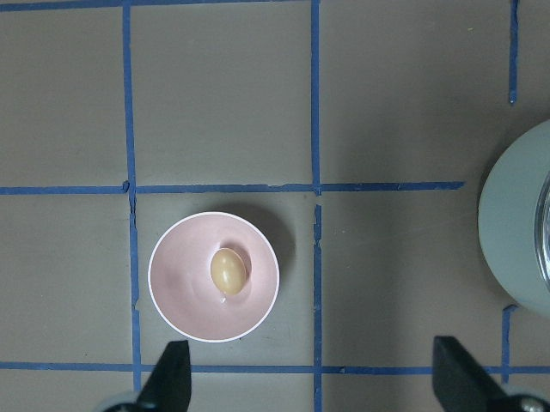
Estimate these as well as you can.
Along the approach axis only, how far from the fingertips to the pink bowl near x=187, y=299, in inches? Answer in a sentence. The remaining forward travel before the fingers are even with the pink bowl near x=187, y=299 is 12.6 in.
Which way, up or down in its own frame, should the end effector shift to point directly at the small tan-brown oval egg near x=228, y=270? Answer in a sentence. In the gripper's own frame, the vertical direction toward the small tan-brown oval egg near x=228, y=270 is down.
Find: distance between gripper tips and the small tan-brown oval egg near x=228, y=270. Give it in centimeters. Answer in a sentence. The straight-line distance between the gripper tips and the small tan-brown oval egg near x=228, y=270 is 33.0 cm.
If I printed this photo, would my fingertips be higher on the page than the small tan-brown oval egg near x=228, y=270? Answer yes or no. No.
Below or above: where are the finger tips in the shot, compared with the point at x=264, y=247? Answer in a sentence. In the shot, the finger tips are below the point at x=264, y=247.
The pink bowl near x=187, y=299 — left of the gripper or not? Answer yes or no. yes
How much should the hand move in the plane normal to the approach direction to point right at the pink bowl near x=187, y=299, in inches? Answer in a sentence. To center the pink bowl near x=187, y=299 on the tool axis, the gripper moves 4.9 in to the left and 3.7 in down.
